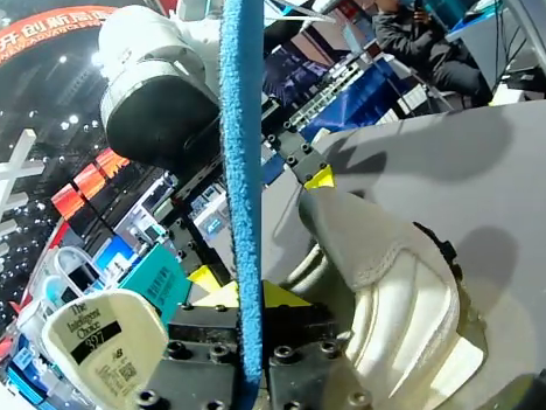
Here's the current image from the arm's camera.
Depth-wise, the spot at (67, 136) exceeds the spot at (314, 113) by 238 centimeters.
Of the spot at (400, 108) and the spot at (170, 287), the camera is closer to the spot at (170, 287).
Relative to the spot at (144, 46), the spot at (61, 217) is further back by 516 centimeters.
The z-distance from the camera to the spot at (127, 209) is 618 centimeters.
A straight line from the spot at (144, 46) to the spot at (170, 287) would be 51 centimeters long.
